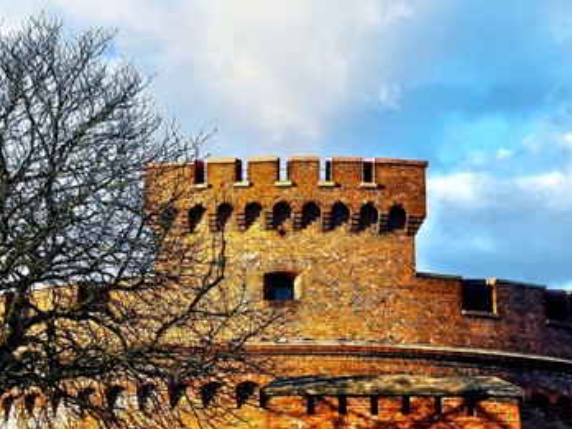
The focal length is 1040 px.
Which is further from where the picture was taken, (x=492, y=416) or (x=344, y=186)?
(x=344, y=186)

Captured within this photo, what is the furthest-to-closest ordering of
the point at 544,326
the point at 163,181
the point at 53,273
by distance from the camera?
the point at 544,326 > the point at 163,181 > the point at 53,273

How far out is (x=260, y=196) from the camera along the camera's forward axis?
27023 millimetres

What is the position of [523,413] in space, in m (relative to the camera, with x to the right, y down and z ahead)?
(6.19, 5.20, 27.27)

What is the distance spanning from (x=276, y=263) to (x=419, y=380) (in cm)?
965

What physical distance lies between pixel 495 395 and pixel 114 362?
251 inches

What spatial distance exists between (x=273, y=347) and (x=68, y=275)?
10.8m

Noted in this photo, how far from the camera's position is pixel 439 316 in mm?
26721

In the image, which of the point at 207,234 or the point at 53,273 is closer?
the point at 53,273

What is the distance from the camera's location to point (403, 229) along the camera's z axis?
27288 mm

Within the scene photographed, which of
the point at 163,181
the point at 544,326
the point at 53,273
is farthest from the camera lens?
the point at 544,326

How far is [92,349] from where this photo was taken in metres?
15.6

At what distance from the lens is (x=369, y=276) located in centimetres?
2670

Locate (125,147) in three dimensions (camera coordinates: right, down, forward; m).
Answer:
(-2.57, -1.08, 16.68)

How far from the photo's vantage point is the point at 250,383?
2596 cm

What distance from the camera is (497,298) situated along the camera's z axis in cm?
2756

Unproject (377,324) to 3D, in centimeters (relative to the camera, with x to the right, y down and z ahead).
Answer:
(228, 278, 2618)

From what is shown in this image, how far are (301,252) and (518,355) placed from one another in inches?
246

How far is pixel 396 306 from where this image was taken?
26477 mm

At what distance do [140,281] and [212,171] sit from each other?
11.4 metres

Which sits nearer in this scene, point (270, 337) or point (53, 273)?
point (53, 273)

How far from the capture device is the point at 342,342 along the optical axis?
25825mm

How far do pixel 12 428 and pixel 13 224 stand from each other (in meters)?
13.3
